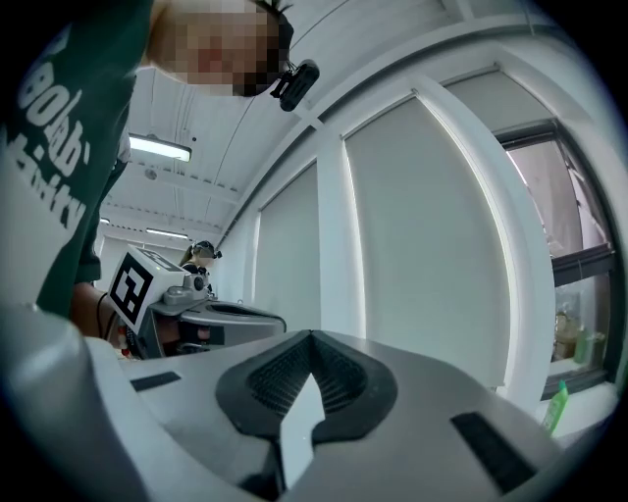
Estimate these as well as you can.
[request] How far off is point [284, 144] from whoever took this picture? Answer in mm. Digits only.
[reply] 1337
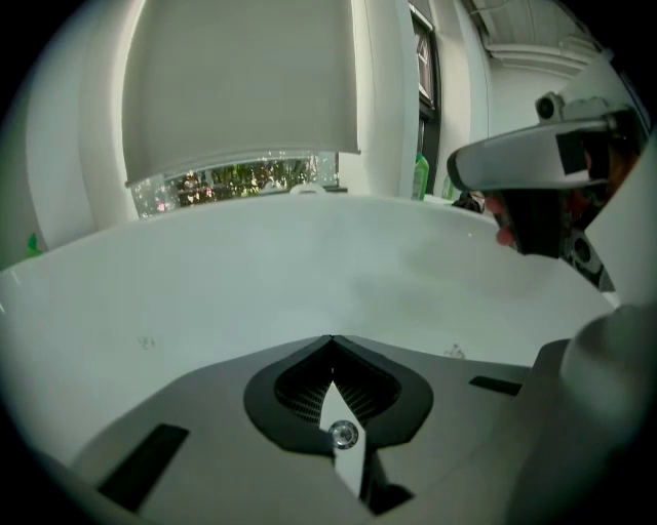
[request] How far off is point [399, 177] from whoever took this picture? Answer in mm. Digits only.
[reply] 439
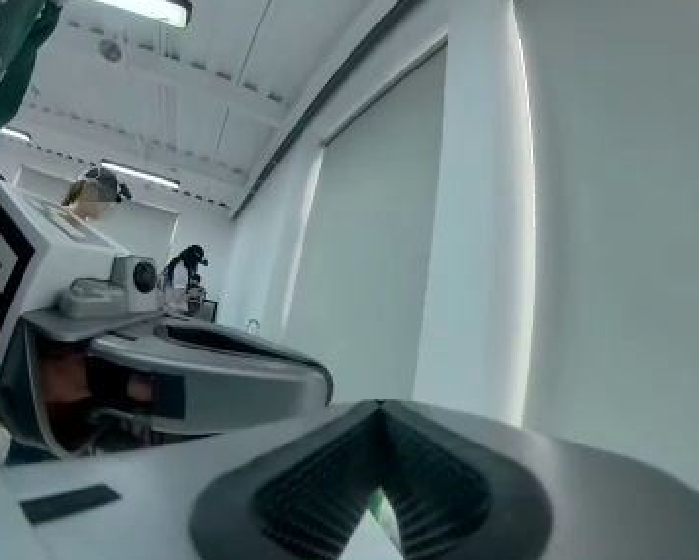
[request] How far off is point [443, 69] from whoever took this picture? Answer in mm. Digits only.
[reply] 1028
